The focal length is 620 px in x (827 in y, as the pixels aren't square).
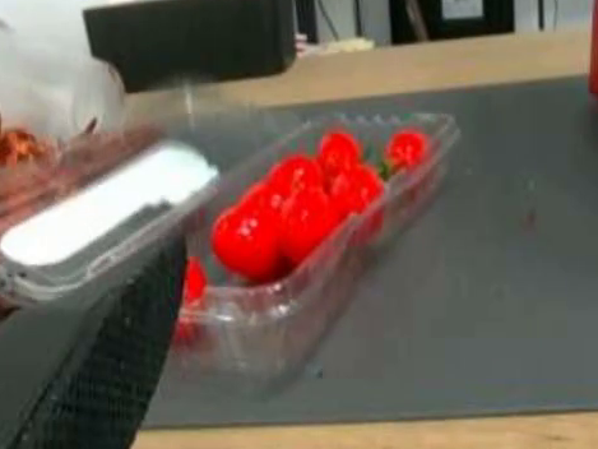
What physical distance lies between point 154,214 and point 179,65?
425 mm

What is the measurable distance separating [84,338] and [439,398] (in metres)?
0.141

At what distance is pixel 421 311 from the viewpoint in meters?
0.253

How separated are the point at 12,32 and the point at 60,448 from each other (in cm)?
55.6

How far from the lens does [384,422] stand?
204 mm

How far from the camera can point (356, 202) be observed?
298mm

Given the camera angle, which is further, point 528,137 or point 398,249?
point 528,137

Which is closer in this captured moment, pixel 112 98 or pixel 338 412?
pixel 338 412

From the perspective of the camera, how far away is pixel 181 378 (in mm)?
248

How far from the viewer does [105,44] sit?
765 millimetres

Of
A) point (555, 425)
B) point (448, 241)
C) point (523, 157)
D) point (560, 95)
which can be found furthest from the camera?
point (560, 95)

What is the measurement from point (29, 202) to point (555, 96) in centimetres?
37.9

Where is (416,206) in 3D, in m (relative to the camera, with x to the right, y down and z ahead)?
(0.065, -0.008, 0.336)

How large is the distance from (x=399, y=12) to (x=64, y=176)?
248.0cm

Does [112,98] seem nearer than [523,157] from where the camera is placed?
No

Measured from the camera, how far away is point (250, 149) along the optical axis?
0.432 meters

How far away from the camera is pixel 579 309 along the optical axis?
23.1 cm

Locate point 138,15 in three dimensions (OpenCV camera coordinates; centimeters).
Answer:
(-18.1, -18.1, 74.6)

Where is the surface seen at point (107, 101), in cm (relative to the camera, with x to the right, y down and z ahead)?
(-16.5, -8.1, 57.2)

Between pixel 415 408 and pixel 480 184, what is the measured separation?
17.5cm

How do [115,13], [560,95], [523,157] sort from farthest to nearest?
[115,13] → [560,95] → [523,157]

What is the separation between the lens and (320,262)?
0.842 feet

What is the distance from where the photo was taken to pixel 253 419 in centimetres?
21.9
